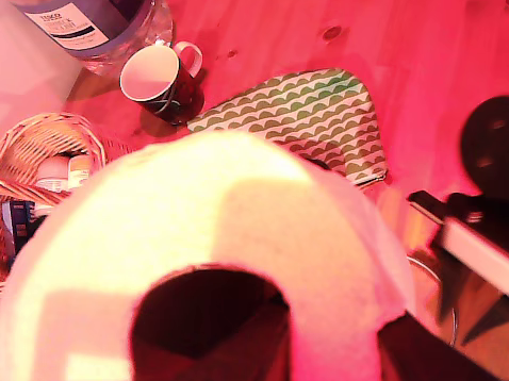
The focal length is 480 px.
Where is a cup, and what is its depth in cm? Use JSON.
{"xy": [156, 79], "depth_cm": 61.8}
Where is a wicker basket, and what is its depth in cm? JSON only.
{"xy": [47, 134], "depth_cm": 58.6}
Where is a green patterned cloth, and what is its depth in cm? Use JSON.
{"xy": [314, 113], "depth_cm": 58.2}
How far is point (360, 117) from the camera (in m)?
0.566
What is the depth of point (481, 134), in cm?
29.3
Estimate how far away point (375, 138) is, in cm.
55.7
